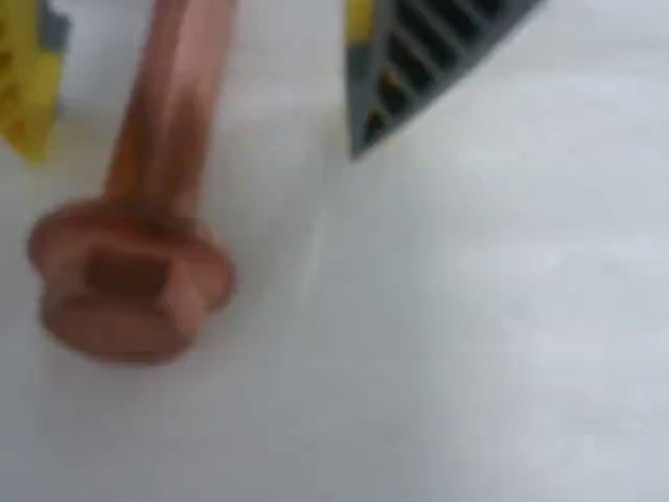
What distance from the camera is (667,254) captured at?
121 mm

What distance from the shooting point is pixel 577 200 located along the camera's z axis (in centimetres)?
11.9

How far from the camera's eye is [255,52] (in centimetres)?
11.3

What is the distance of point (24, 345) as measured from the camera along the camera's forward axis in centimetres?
13.0

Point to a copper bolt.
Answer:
(131, 276)
